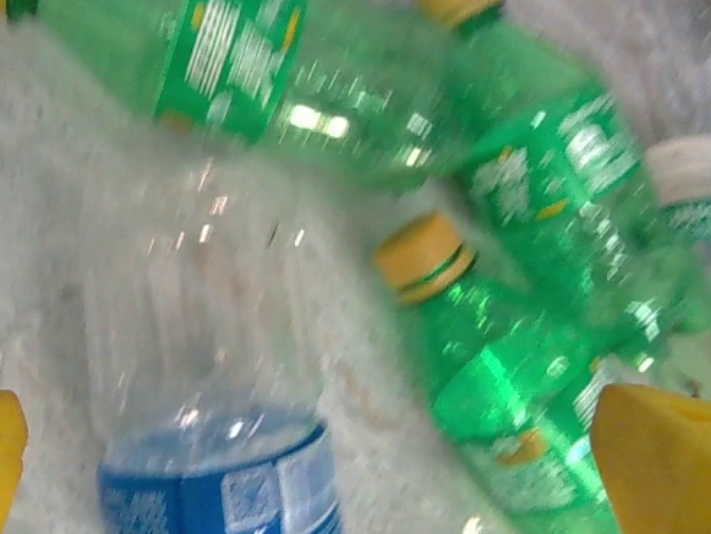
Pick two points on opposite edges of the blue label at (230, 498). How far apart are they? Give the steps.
Physical size: about 5.8 cm
Endpoints: (102, 511), (333, 488)
Size in the image = sqrt((333 - 102)^2 + (511 - 488)^2) = 232 px
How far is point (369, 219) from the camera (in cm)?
22.3
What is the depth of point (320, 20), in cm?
15.9
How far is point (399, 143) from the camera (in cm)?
18.1
